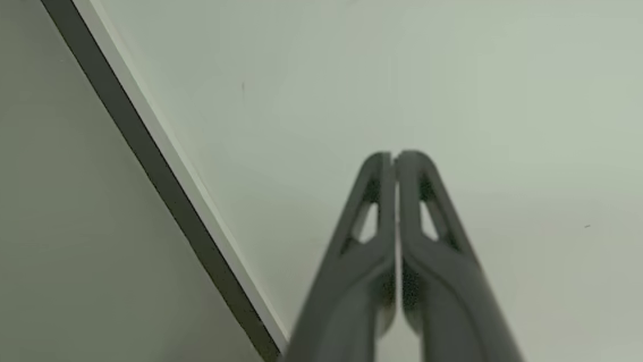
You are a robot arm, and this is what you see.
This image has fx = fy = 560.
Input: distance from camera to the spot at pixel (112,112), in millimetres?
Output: about 770 mm
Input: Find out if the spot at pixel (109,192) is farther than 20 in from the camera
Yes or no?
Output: yes
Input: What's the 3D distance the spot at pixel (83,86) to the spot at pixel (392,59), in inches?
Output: about 16 in
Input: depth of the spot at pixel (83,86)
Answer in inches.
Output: about 29 in
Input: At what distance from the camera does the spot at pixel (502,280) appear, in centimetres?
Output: about 83 cm
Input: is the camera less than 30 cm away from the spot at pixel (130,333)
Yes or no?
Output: no
